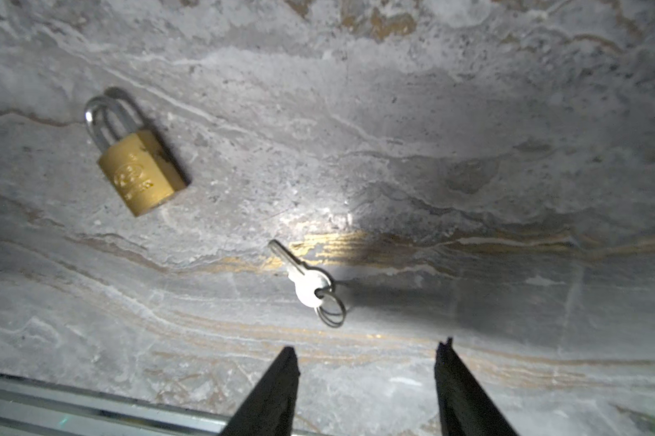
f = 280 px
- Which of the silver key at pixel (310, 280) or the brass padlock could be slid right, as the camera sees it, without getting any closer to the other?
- The silver key.
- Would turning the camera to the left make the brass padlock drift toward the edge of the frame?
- No.
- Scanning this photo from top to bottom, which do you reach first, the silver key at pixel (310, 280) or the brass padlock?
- The brass padlock.
